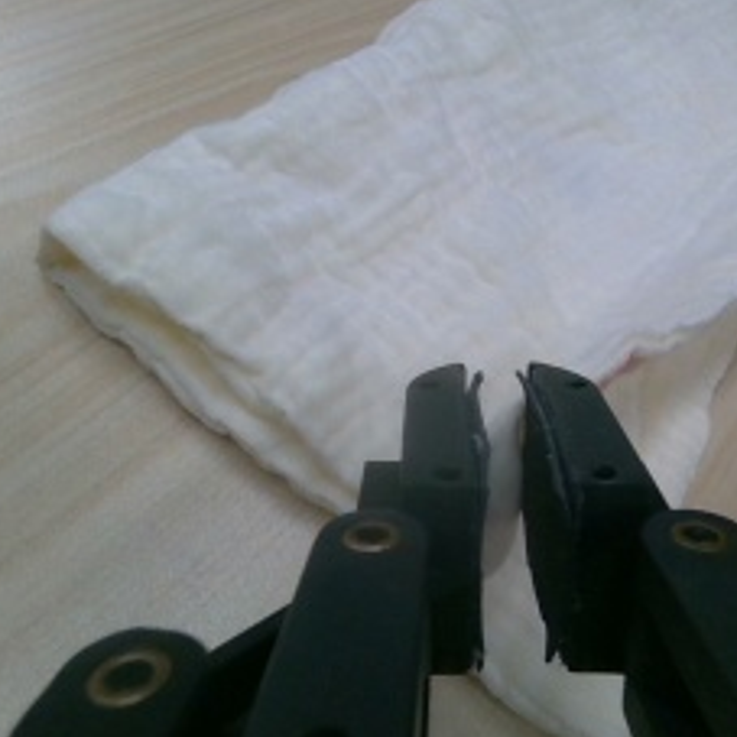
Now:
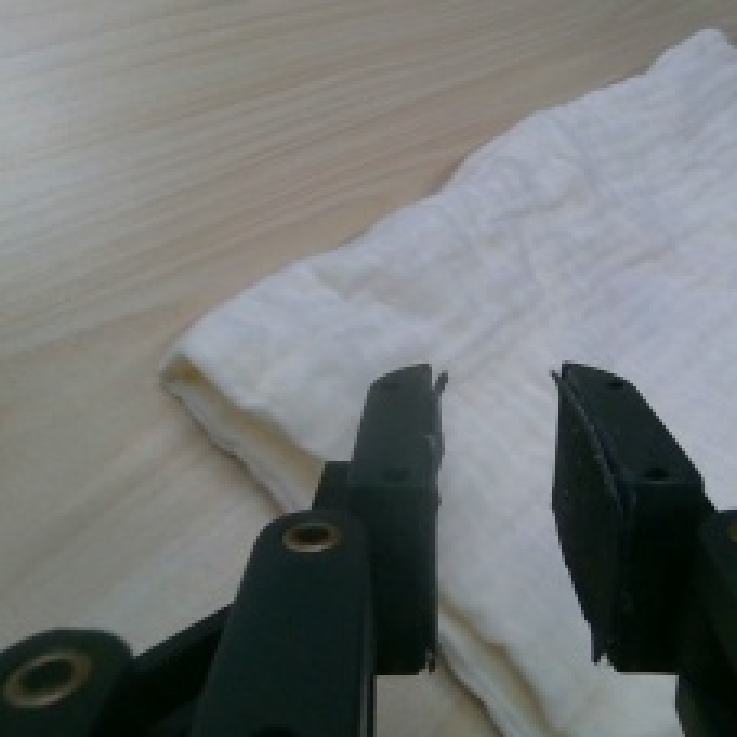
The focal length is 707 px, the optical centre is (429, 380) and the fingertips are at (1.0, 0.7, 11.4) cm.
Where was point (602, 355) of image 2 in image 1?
[531, 224]
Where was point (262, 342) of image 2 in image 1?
[139, 214]
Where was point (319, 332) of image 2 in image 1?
[206, 202]
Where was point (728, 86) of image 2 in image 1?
out of view
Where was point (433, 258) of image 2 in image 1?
[337, 122]
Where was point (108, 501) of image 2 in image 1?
out of view
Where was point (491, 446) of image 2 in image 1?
[403, 318]
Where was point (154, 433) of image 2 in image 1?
[31, 323]
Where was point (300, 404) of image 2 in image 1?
[177, 275]
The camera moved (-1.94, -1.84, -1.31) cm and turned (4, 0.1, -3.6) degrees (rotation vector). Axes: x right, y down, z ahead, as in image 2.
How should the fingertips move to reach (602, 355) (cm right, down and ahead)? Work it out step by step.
In image 1: (531, 224)
Lens distortion: small
Without the rotation = (531, 224) rotated by (-4, -0.1, 3.6) degrees = (536, 282)
Parallax in y = 282 - 355 = -73 px
Pixels from centre = 282 - 380 = -98 px
Depth = (focal length · move down - pixels from centre · move ahead) / parallax = (707 · (-1.84) - (-98) · (-1.31)) / (-73) = (-1300.88 - 128.38) / (-73) = -1429.26 / (-73) = 19.6 cm
Right of the camera = (x - centre x) · depth / focal length = (602 - 429) · 19.6 / 707 = 4.8 cm
Down from the camera = (y - centre y) · depth / focal length = (355 - 380) · 19.6 / 707 = -0.7 cm
Offset = (right, down, depth) - fingertips = (4.8, -0.7, 19.6) - (1.0, 0.7, 11.4) = (3.8, -1.4, 8.2) cm
Would closing now pinch that exact spot? no
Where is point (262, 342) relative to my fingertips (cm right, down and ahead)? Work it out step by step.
In image 1: (139, 214)
Lens distortion: small
Without the rotation = (139, 214) rotated by (-4, -0.1, 3.6) degrees = (151, 248)
Parallax in x = 151 - 262 = -111 px
Pixels from centre = 151 - 429 = -278 px
Depth = (focal length · move right - pixels from centre · move ahead) / parallax = (707 · (-1.94) - (-278) · (-1.31)) / (-111) = (-1371.58 - 364.18) / (-111) = -1735.76 / (-111) = 15.6 cm
Right of the camera = (x - centre x) · depth / focal length = (262 - 429) · 15.6 / 707 = -3.7 cm
Down from the camera = (y - centre y) · depth / focal length = (342 - 380) · 15.6 / 707 = -0.8 cm
Offset = (right, down, depth) - fingertips = (-3.7, -0.8, 15.6) - (1.0, 0.7, 11.4) = (-4.7, -1.5, 4.2) cm
Would closing now pinch that exact spot? no
